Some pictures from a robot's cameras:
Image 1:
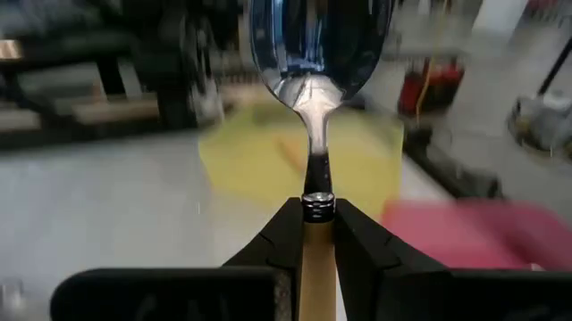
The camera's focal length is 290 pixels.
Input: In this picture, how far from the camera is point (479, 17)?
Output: Estimated at 4972 mm.
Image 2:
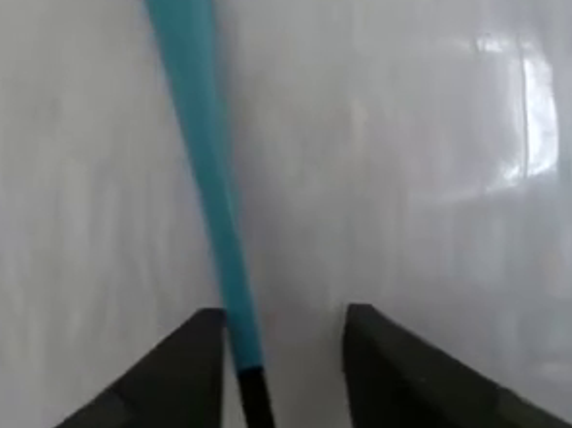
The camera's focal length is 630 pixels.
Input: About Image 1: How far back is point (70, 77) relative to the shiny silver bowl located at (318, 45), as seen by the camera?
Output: About 615 mm.
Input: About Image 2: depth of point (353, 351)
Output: It's roughly 97 mm from the lens.
